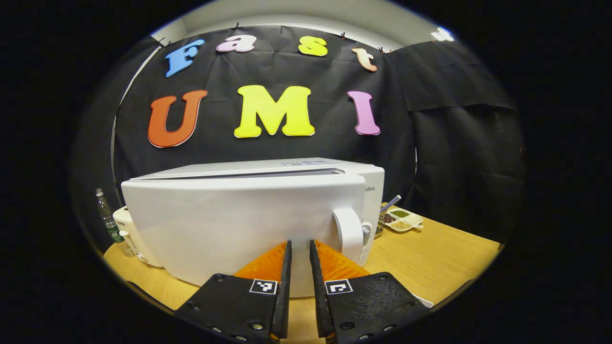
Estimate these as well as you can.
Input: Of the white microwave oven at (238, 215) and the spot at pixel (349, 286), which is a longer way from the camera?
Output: white microwave oven at (238, 215)
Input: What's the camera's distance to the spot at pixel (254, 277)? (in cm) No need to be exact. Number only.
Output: 8
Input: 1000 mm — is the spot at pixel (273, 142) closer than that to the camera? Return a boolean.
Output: True
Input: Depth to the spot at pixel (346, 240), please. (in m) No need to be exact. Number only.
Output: 0.13
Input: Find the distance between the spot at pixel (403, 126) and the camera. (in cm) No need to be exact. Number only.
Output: 73
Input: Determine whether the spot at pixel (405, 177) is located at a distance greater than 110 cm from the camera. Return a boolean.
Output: False
